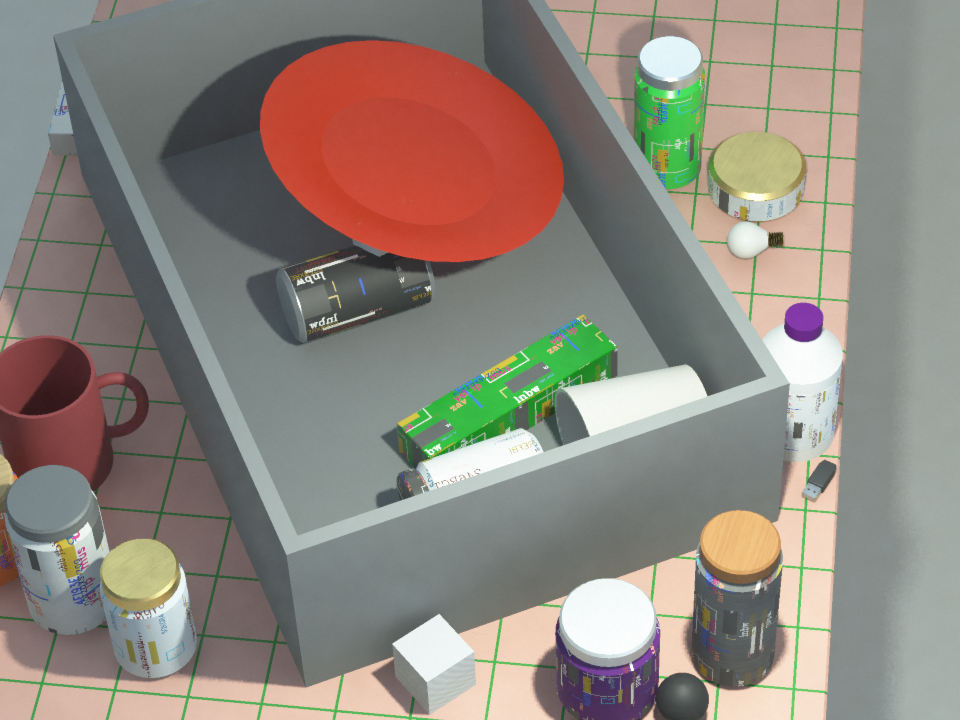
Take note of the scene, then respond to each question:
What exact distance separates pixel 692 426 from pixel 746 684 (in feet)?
0.665

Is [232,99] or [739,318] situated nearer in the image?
[739,318]

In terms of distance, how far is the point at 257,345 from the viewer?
2.260 meters

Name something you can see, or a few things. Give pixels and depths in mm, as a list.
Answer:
- jar [58, 547]: 1986 mm
- bottle [807, 380]: 2088 mm

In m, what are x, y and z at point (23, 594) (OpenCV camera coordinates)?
(-0.360, 0.185, 2.101)

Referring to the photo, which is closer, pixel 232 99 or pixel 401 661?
pixel 401 661

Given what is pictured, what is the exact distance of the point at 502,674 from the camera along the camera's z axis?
6.685 ft

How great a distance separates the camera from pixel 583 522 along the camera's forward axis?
2.021 metres

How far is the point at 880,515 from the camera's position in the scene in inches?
124.72

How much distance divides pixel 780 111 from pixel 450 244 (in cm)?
40.9

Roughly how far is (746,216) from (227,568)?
56.5 centimetres

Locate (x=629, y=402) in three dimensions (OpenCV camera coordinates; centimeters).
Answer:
(11.7, 3.3, 209.5)

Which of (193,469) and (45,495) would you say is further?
(193,469)

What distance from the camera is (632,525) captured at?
80.70 inches

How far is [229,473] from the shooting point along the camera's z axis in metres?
2.069

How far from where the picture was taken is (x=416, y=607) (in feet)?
6.615

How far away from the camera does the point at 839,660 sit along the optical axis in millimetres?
3035

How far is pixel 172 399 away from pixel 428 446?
23.8 cm
